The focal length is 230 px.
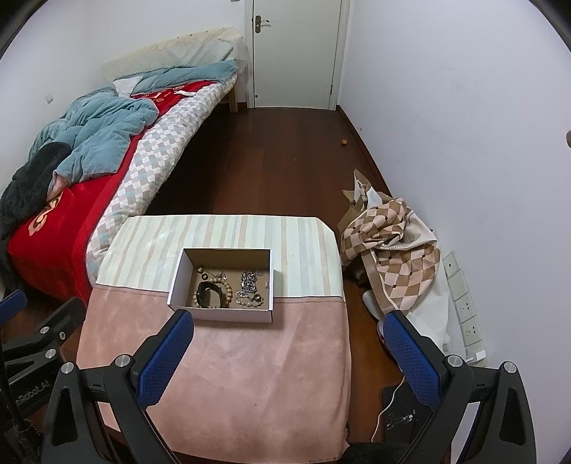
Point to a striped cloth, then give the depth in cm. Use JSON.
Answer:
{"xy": [223, 231], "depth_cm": 53.0}

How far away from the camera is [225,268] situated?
46.4 centimetres

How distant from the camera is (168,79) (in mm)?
1405

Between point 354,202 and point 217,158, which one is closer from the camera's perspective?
point 354,202

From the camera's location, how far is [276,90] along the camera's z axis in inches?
79.28

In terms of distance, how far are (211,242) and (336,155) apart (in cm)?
133.4

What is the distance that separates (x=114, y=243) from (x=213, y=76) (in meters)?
1.48

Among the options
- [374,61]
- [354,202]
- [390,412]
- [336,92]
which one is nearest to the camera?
[390,412]

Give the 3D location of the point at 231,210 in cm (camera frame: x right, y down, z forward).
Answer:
(-28.6, -11.3, 119.3)

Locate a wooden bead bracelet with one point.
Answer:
(229,288)

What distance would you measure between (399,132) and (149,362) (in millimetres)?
1313

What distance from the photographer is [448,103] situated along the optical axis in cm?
60.9

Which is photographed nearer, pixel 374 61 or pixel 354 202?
pixel 354 202

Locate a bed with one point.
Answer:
[85,171]

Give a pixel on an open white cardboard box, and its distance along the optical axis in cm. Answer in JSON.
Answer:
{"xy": [223, 315], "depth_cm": 36.3}

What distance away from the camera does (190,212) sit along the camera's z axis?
117.8cm

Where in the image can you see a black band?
[207, 293]

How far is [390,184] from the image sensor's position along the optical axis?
1212mm

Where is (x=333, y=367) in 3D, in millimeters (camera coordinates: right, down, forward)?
(84, 236, 345)

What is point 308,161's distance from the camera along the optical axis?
1512 mm

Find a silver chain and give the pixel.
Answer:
(249, 285)

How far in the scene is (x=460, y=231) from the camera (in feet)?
2.09

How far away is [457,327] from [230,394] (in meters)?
0.76
